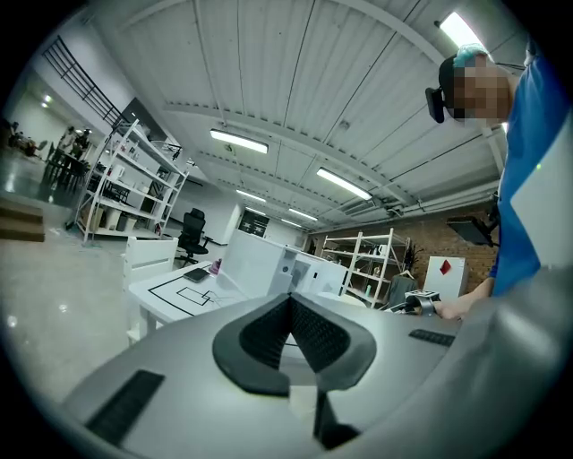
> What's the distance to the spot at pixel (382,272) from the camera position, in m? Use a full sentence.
The estimated depth of the spot at pixel (382,272) from the camera is 2.08 m.
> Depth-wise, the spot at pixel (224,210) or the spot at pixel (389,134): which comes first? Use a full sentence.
Of the spot at pixel (224,210) and the spot at pixel (389,134), the shallower in depth is the spot at pixel (389,134).
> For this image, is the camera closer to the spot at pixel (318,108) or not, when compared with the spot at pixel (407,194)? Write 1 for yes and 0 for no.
1
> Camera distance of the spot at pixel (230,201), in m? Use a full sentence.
The spot at pixel (230,201) has a depth from the camera of 5.07 m.
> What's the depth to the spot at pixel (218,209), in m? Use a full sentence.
The spot at pixel (218,209) is at a depth of 4.97 m.
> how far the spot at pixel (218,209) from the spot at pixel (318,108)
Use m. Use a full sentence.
The straight-line distance between the spot at pixel (218,209) and the spot at pixel (318,108) is 4.83 m.
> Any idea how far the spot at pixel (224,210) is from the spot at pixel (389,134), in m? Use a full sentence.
The distance separating the spot at pixel (224,210) and the spot at pixel (389,134) is roughly 5.39 m.
